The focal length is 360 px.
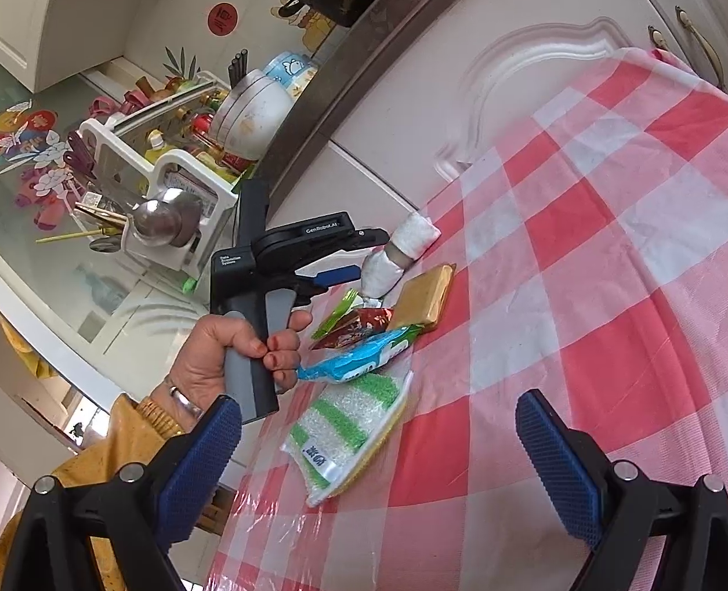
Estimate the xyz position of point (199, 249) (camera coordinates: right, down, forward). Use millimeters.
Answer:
(-298, -84, 594)

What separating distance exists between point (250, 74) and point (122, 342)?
21.41 inches

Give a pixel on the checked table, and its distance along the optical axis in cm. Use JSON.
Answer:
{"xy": [673, 279], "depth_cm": 10.5}

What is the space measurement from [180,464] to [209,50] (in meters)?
1.14

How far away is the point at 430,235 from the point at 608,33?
30.8 cm

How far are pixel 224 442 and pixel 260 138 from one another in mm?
449

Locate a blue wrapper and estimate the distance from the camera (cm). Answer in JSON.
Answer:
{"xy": [353, 363], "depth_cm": 24.7}

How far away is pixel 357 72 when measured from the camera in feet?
1.06

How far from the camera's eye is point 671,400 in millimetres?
84

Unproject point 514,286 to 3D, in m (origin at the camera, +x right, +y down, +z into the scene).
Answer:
(0.090, -0.005, 0.199)

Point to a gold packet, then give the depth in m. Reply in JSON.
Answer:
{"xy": [426, 296], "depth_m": 0.269}

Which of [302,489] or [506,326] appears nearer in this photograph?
[506,326]

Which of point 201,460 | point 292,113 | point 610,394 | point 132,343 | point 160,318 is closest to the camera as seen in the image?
point 201,460

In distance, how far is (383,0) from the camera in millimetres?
260

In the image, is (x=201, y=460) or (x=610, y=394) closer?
(x=201, y=460)

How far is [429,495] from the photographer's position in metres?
0.16

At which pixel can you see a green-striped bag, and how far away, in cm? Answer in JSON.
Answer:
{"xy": [351, 439], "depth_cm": 21.9}

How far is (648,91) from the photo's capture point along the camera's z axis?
0.16 m

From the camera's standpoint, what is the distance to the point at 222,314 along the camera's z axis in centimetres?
28.5

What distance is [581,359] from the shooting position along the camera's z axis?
13.1 centimetres

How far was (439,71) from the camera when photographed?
32.3cm
